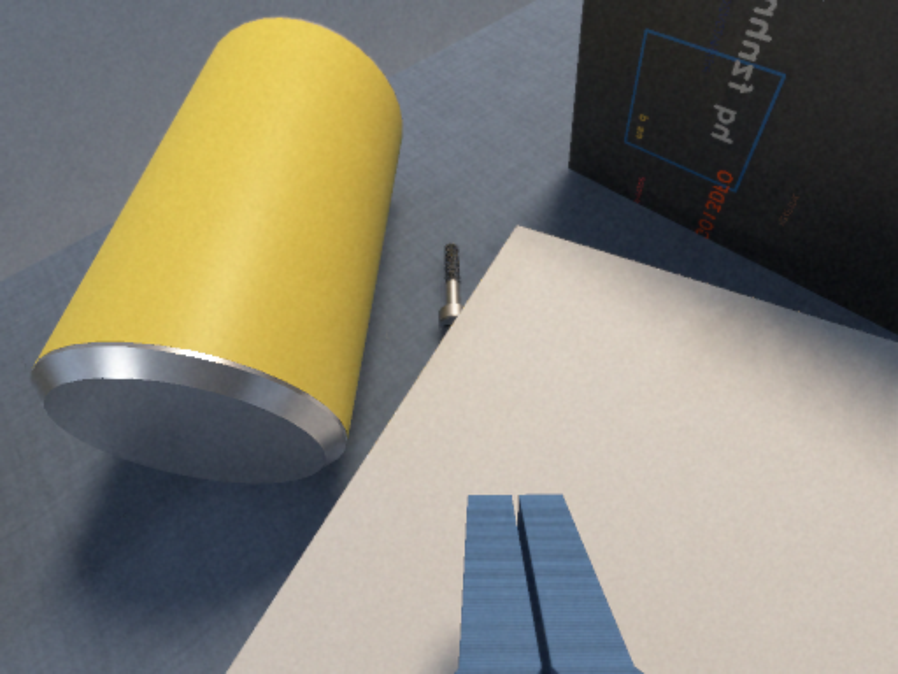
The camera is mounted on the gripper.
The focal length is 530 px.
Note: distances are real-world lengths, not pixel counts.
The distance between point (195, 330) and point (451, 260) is 9.4 cm.
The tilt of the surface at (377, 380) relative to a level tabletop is 0 deg.
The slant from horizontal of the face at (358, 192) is 68 deg.
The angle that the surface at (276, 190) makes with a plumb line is 59 deg.
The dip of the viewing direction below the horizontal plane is 56 deg.
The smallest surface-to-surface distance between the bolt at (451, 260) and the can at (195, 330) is 2.1 cm.
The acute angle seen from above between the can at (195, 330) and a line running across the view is 86 deg.
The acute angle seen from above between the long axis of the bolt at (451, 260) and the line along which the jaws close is 89 deg.
